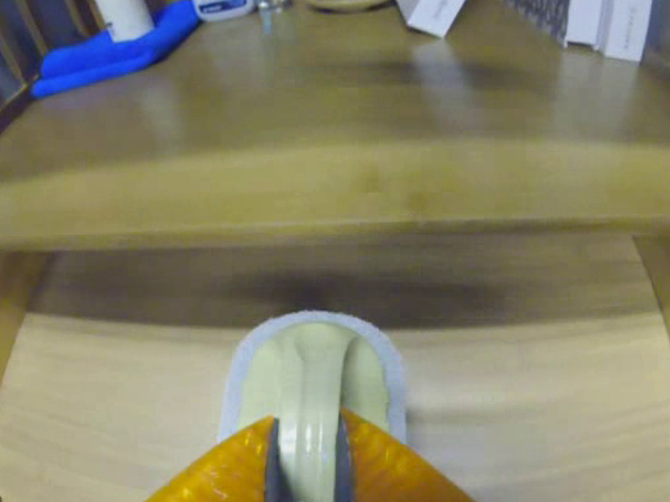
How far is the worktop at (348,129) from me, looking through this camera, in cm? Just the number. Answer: 19.6
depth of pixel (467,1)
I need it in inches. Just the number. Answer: 13.2
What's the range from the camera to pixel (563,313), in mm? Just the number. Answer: 246
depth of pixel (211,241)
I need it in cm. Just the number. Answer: 16.3
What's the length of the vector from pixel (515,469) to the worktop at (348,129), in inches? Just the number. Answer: 8.7
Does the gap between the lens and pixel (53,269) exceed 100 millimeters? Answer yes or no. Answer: Yes
